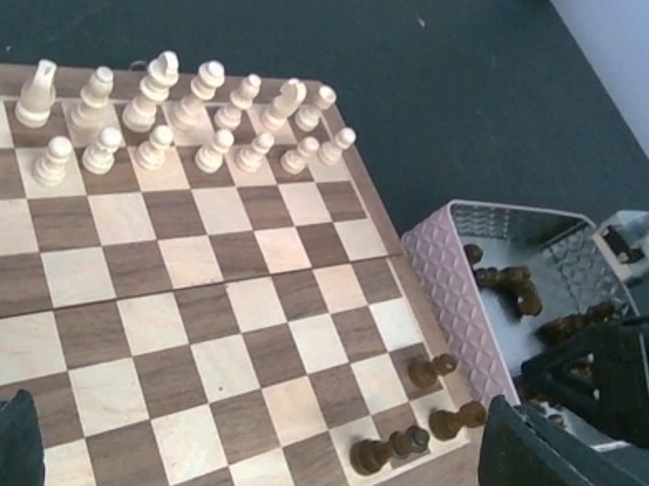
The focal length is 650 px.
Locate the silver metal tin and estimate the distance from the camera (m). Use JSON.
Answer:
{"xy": [457, 292], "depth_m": 0.433}

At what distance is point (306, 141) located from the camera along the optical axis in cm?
39.7

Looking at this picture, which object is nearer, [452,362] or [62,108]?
[62,108]

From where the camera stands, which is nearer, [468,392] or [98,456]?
[98,456]

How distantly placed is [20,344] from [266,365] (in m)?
0.122

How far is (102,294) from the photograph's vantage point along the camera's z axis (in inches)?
11.88

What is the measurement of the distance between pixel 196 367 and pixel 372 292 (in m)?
0.131

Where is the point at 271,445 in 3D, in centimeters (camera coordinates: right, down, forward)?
(-2.6, 9.7, 31.7)

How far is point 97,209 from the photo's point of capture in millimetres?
321

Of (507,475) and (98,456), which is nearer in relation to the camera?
(507,475)

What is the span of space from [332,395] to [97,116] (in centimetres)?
19.5

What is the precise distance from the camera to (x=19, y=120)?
318mm

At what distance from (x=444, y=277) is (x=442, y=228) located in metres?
0.033

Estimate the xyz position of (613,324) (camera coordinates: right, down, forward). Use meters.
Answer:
(0.163, 0.046, 0.389)

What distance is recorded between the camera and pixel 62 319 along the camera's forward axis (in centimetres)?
28.6

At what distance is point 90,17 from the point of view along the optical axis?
413 millimetres

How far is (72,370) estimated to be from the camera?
10.94 inches

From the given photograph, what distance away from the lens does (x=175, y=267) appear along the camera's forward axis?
33.2cm
